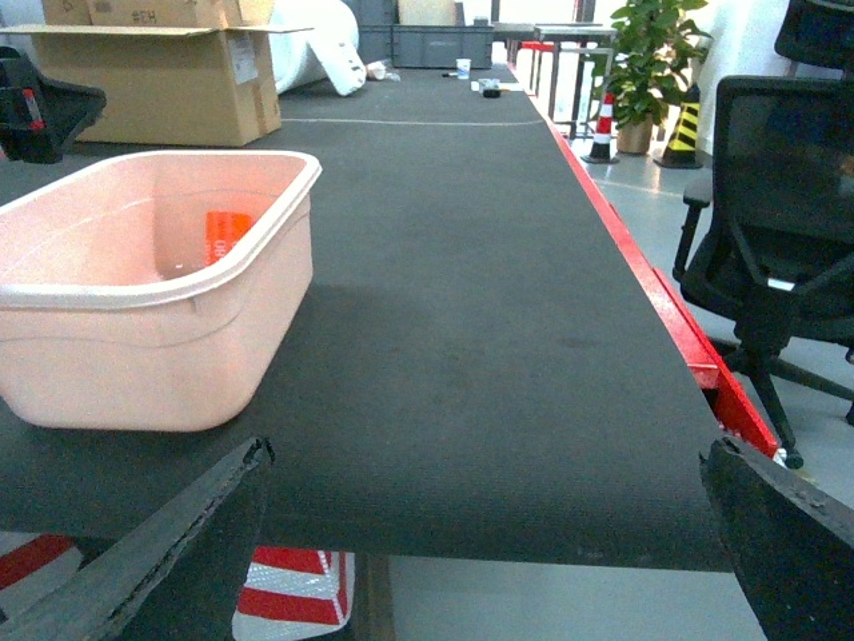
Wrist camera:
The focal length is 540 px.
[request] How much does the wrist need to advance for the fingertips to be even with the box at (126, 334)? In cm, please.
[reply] 22.2
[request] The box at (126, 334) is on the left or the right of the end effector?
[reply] left
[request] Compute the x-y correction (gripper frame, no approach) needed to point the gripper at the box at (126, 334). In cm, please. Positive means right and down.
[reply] -21.3, 10.6
